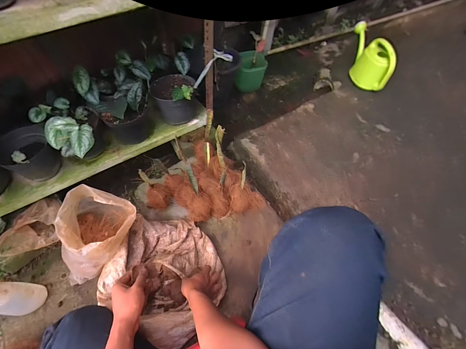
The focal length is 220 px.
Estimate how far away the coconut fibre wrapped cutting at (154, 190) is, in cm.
85.4
